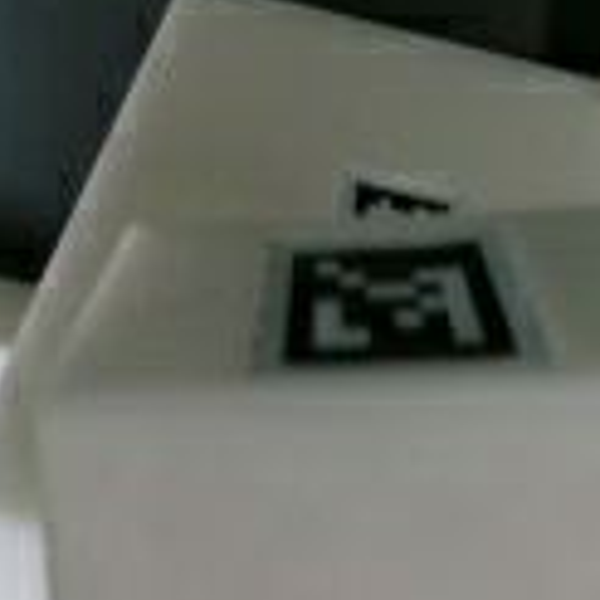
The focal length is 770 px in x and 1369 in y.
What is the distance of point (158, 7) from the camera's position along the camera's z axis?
0.23 meters

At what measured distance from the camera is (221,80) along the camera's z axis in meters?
0.18

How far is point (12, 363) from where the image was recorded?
0.11m

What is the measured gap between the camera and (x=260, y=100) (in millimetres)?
176

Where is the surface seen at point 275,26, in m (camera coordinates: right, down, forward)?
(-0.007, -0.041, 0.207)

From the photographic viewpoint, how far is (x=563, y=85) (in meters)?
0.21

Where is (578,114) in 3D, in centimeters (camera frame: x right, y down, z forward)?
(7.2, -2.7, 19.6)

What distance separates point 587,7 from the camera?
0.22 metres

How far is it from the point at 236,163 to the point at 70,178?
10.0cm

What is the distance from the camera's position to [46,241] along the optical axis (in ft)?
0.80

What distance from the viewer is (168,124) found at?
0.535ft

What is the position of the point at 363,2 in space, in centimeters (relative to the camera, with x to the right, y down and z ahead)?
(1.8, -4.8, 22.1)

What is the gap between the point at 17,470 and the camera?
9.8cm
